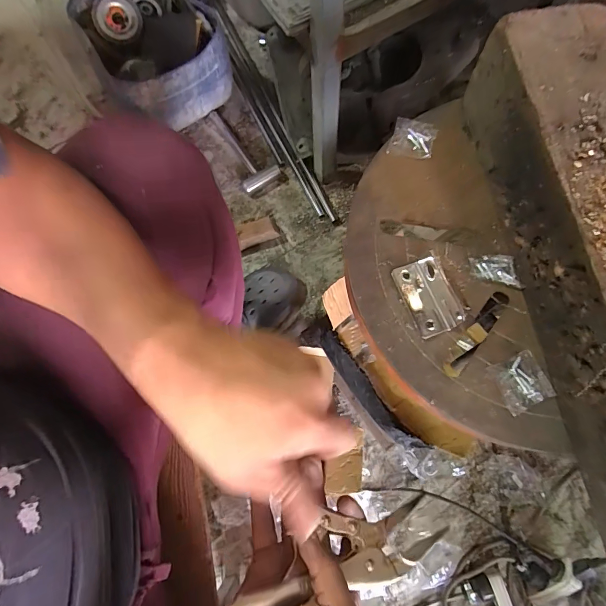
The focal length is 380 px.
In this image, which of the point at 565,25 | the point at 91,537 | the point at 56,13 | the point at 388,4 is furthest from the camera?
the point at 56,13

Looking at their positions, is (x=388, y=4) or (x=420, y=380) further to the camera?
(x=388, y=4)

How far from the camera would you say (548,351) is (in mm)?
272

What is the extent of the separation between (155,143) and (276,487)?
28.9 cm

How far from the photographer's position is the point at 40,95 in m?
1.11

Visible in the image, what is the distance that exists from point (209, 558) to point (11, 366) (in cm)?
35.1

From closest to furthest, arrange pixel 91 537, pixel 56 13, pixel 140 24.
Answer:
pixel 91 537, pixel 140 24, pixel 56 13

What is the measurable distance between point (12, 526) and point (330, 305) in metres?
0.45

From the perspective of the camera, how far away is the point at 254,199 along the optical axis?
946 millimetres

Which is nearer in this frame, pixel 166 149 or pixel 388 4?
pixel 166 149

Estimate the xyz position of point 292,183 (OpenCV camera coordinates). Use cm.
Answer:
(-2.6, -29.4, 95.4)

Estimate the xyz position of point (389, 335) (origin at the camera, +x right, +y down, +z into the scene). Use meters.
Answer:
(0.067, 0.025, 0.293)

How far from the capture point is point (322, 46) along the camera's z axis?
60.7 cm

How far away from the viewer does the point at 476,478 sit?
2.427 feet

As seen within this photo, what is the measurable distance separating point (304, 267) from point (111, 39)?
2.265ft

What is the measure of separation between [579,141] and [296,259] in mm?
682

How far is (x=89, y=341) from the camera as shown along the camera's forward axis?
0.37 m

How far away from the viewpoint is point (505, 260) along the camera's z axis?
30.2 centimetres

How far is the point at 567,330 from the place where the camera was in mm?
252

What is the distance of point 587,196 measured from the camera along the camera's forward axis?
23.0 centimetres

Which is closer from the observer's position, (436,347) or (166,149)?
(436,347)

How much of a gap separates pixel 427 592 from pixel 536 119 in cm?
78.7

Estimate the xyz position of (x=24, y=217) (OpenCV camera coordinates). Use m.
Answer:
(-0.192, -0.059, 0.271)
